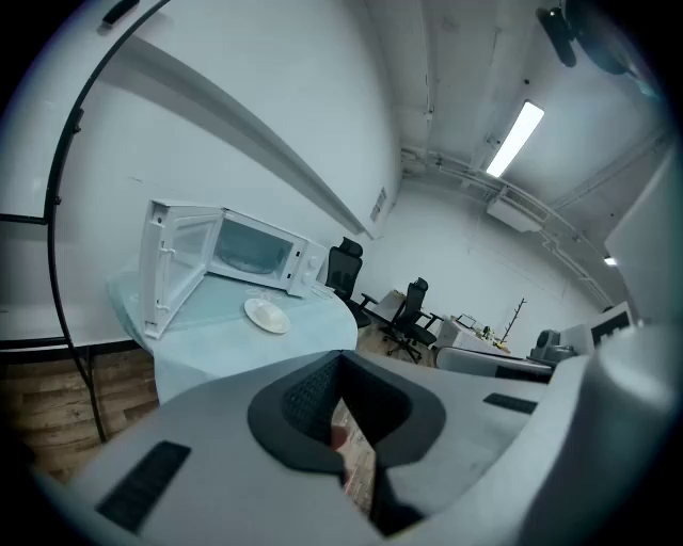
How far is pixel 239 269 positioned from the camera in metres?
0.57

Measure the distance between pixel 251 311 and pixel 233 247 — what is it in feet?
1.47

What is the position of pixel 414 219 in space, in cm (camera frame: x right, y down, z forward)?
(137.7, -100.7, 273.5)

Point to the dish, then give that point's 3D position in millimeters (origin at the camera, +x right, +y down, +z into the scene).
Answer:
(268, 315), at (-221, 129, 467)

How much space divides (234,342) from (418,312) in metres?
2.11

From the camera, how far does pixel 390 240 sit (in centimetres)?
287.6

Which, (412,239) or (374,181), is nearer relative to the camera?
(374,181)

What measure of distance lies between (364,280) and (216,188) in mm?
2617

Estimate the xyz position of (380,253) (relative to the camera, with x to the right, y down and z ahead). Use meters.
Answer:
(0.751, -0.377, 2.918)

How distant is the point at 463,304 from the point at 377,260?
169.3 cm

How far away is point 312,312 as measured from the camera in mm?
637

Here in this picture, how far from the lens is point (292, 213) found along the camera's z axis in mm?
1253

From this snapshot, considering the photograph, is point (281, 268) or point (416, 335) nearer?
point (281, 268)

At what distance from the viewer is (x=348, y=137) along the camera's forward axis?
112.9 centimetres

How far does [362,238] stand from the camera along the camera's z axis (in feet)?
8.57

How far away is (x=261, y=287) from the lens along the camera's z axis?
0.64m

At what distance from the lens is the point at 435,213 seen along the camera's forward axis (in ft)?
8.51

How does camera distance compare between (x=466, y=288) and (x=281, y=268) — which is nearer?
(x=281, y=268)
